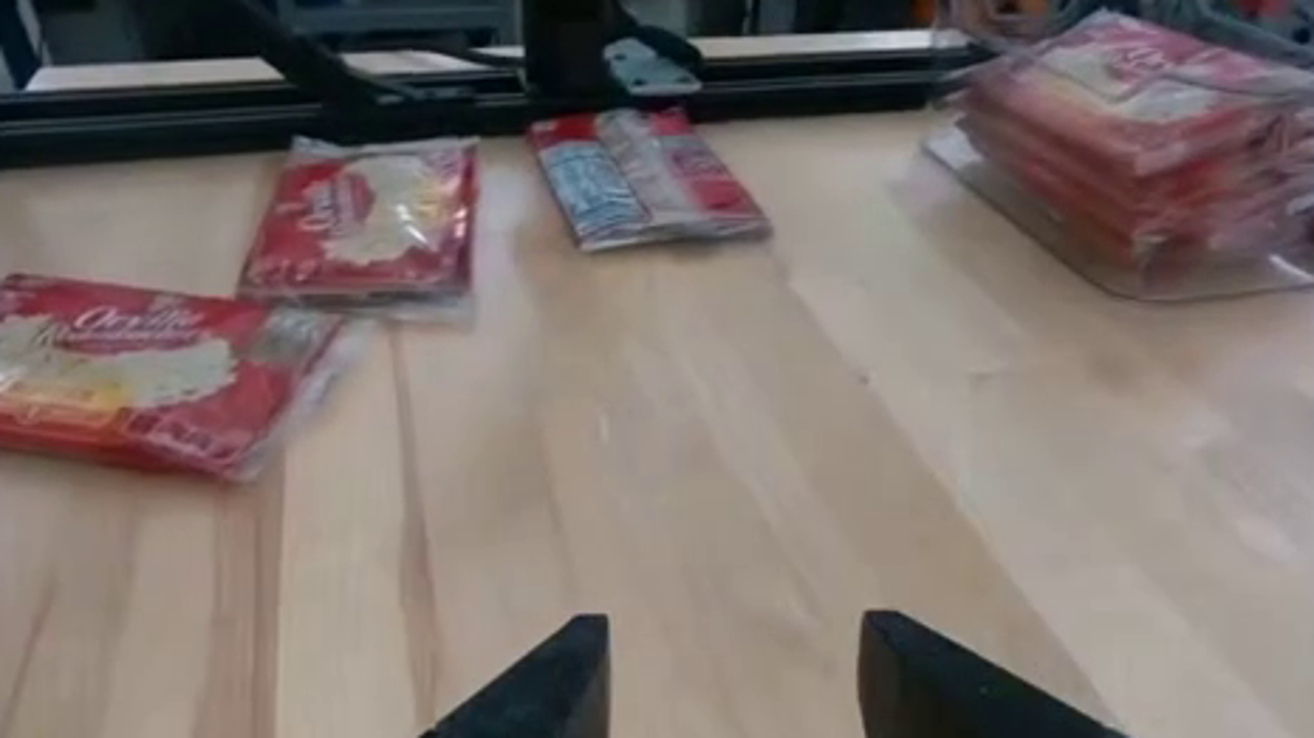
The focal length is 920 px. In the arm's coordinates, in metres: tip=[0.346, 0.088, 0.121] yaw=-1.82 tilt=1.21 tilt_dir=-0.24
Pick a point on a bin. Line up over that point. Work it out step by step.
Bin: pixel (1174, 148)
Going straight down, the gripper lands: below the picture
Offset right in the picture ≈ 0.227 m
Offset up in the picture ≈ 0.342 m
Picture right, in the arm's axes = (cos(yaw), sin(yaw)) = (cos(-1.82), sin(-1.82)) = (-0.247, -0.969)
Picture up, in the arm's axes = (-sin(yaw), cos(yaw)) = (0.969, -0.247)
Move = offset right * picture right + offset up * picture up = 0.227 * (-0.247, -0.969) + 0.342 * (0.969, -0.247) = (0.275, -0.304) m
Target = tip + move = (0.346, 0.088) + (0.275, -0.304) = (0.621, -0.216) m
Distance to move = sqrt(0.275^2 + (-0.304)^2) = 0.410 m
Already lined up (within 0.02 m)? 0.410 >= 0.02, so no
